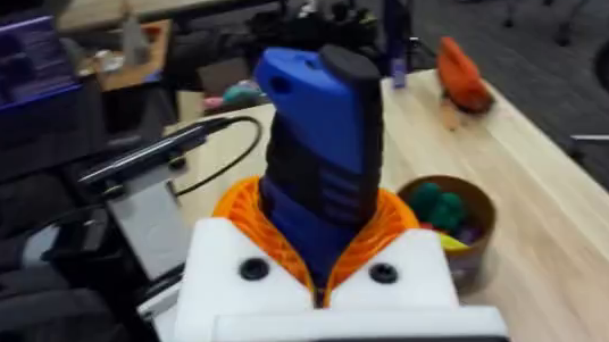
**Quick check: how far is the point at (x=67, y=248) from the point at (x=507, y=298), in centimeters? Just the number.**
54.7

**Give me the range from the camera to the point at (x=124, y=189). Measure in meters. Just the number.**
0.402

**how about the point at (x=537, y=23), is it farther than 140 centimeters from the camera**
yes

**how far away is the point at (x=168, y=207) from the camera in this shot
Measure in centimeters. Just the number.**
42.6

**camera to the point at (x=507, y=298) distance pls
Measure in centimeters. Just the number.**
55.9

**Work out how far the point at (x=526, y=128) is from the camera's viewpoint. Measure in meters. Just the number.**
0.818

